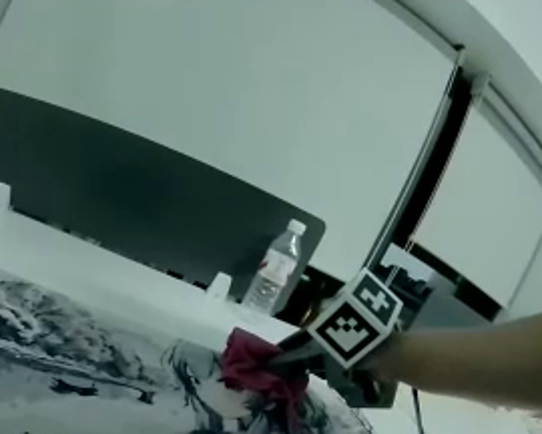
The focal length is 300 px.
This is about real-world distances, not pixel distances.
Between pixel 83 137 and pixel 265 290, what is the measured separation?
1.609ft

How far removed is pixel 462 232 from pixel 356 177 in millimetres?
538

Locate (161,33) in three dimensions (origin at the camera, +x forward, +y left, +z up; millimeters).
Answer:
(740, 263, 497)

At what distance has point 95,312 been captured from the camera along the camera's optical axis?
35.6cm

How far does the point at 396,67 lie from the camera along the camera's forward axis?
2.974 feet

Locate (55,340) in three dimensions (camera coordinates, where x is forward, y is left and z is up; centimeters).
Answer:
(26.0, 23.6, -12.8)

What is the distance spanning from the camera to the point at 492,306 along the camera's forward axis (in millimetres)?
1269

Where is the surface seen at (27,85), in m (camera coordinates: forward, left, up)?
(0.666, 0.635, 0.400)

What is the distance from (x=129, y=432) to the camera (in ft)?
0.656

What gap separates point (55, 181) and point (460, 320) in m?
1.105

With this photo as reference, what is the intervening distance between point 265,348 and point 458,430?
22.26 inches

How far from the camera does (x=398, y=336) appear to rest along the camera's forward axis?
330 millimetres

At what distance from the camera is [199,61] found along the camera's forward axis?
772 mm

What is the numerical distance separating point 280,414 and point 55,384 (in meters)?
0.276

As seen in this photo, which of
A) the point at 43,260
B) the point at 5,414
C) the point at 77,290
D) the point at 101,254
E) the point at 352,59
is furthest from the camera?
the point at 352,59

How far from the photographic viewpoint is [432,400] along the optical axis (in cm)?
67.3

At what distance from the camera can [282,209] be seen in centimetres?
65.9

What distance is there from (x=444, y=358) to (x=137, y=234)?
0.579 m

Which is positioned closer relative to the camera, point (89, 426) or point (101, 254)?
point (89, 426)

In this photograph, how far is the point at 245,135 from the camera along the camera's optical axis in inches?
32.38

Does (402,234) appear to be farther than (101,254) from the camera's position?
Yes

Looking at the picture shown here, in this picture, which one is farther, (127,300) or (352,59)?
(352,59)

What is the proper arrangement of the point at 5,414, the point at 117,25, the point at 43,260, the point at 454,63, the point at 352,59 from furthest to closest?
the point at 454,63 > the point at 352,59 > the point at 117,25 > the point at 43,260 > the point at 5,414
